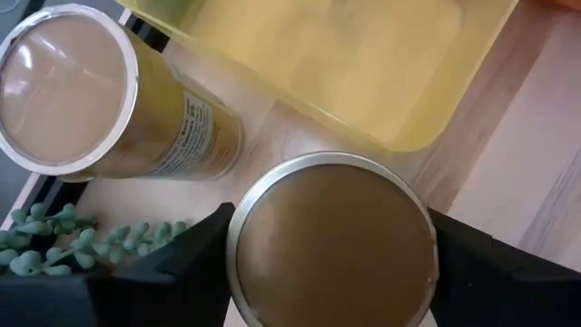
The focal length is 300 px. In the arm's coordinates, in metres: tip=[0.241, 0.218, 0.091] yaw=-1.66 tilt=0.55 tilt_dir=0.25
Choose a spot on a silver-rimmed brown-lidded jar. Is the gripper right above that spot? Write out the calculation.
Silver-rimmed brown-lidded jar: at (331, 241)
Going straight down, the gripper lands at: (320, 217)
Gap right in the picture ≈ 0.008 m
Gap up in the picture ≈ -0.005 m
Picture right, in the arm's axes = (cos(yaw), sin(yaw)) = (cos(-1.66), sin(-1.66)) = (-0.089, -0.996)
Picture up, in the arm's axes = (-sin(yaw), cos(yaw)) = (0.996, -0.089)
Move = gap right · picture right + gap up · picture up = 0.008 · (-0.089, -0.996) + (-0.005) · (0.996, -0.089) = (-0.006, -0.008) m
Goal = tip + move = (0.241, 0.218) + (-0.006, -0.008) = (0.235, 0.210) m
Distance to move = √((-0.006)² + (-0.008)²) = 0.010 m
Lined up (within 0.02 m)? 0.010 < 0.02, so yes
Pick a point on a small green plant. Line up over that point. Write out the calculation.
Small green plant: at (84, 241)
Going straight down, the gripper lands at: (320, 217)
Gap right in the picture ≈ -0.136 m
Gap up in the picture ≈ -0.012 m
Picture right, in the arm's axes = (cos(yaw), sin(yaw)) = (cos(-1.66), sin(-1.66)) = (-0.089, -0.996)
Picture up, in the arm's axes = (-sin(yaw), cos(yaw)) = (0.996, -0.089)
Move = gap right · picture right + gap up · picture up = -0.136 · (-0.089, -0.996) + (-0.012) · (0.996, -0.089) = (0.000, 0.137) m
Goal = tip + move = (0.241, 0.218) + (0.000, 0.137) = (0.241, 0.355) m
Distance to move = √(0.000² + 0.137²) = 0.137 m
Already lined up (within 0.02 m)? 0.137 ≥ 0.02, so no
